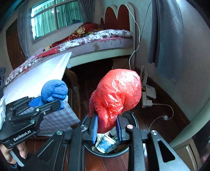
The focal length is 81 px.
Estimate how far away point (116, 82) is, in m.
0.099
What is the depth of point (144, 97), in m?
0.610
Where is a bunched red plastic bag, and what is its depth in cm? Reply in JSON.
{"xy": [116, 94], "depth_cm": 9.5}
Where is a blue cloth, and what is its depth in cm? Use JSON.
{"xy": [54, 91], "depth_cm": 11.4}
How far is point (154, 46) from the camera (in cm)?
41.3
